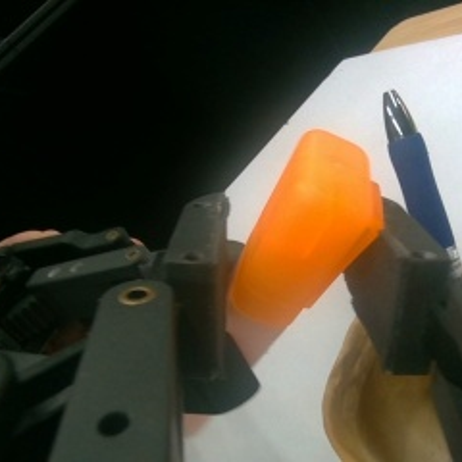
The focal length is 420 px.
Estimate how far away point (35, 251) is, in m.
0.158
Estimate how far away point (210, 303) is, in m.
0.078
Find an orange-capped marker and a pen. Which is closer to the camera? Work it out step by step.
Orange-capped marker: pixel (320, 222), depth ≈ 7.7 cm
Pen: pixel (405, 141), depth ≈ 13.3 cm
Compare the depths: 7.7 < 13.3
Answer: orange-capped marker
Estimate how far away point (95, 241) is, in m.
0.153
